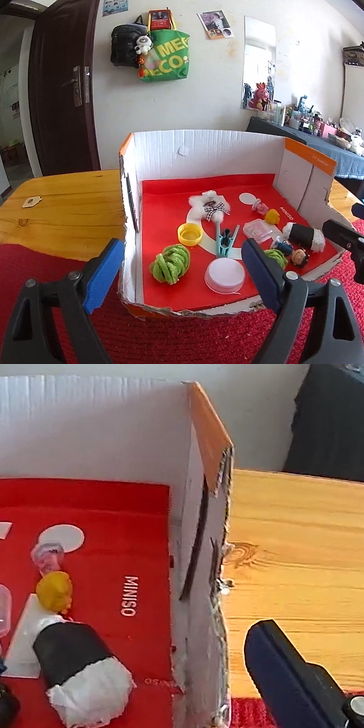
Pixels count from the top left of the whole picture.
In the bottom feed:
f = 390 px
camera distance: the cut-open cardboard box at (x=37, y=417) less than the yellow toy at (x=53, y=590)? no
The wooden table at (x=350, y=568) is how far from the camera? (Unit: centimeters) 28.9cm
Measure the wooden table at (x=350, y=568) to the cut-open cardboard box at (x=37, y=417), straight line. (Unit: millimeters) 266mm
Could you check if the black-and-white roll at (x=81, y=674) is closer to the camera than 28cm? yes
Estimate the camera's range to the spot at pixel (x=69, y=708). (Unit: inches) 5.3in
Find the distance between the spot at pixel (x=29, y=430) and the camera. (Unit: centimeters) 25.6cm
